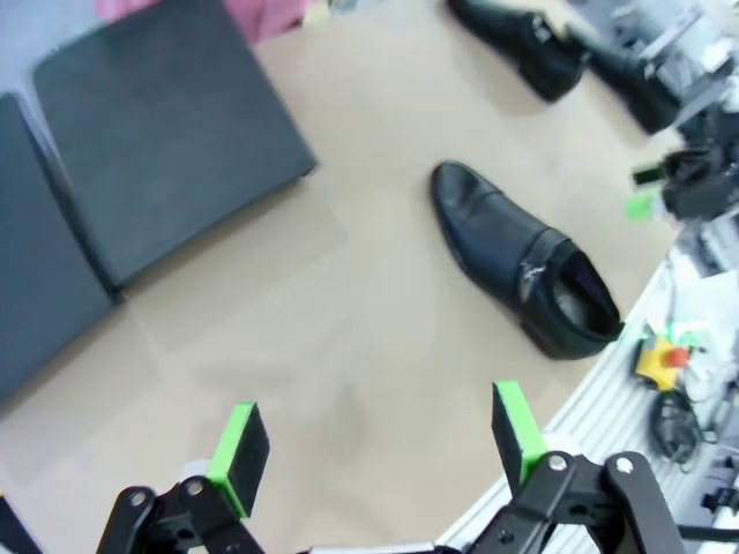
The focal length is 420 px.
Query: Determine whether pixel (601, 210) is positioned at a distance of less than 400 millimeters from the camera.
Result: no
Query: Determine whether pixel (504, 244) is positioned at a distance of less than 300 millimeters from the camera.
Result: no
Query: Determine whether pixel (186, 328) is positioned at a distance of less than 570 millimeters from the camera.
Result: yes
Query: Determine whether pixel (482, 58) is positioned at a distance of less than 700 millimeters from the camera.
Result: yes
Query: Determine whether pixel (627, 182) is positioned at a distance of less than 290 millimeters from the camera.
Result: no
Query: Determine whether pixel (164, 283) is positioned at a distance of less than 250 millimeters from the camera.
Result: no
